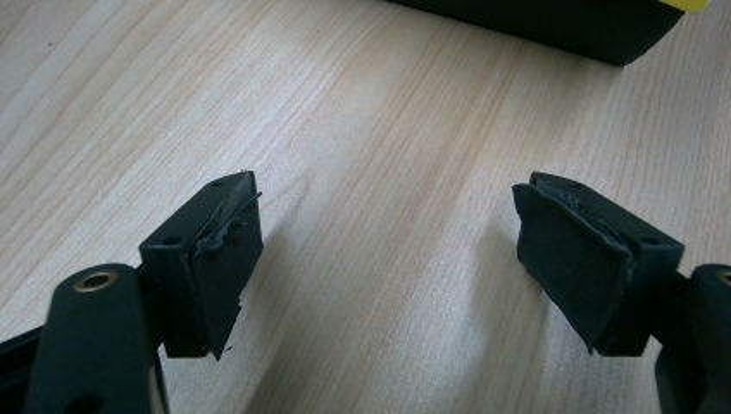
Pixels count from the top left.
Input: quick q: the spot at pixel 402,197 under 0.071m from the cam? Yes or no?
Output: No.
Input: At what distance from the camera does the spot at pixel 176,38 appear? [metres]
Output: 0.137m.
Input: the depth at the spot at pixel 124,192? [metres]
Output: 0.110m.
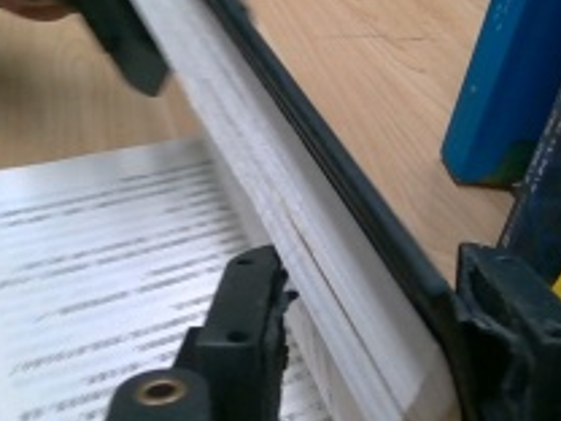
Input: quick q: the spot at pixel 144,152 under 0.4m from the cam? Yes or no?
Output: Yes.
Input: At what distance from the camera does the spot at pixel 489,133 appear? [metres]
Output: 0.298m.
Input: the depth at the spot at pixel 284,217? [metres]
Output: 0.137m.
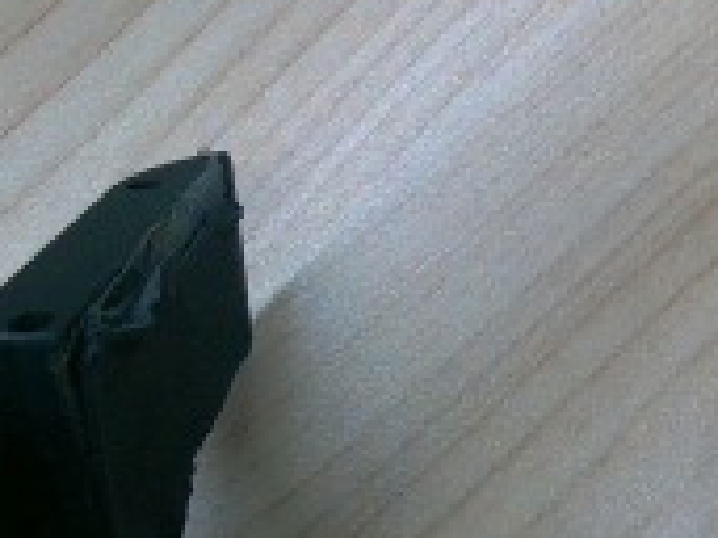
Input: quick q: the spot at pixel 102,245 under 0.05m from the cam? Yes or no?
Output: No.
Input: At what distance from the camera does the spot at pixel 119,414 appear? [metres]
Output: 0.073m.
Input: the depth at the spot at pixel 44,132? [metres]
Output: 0.122m.
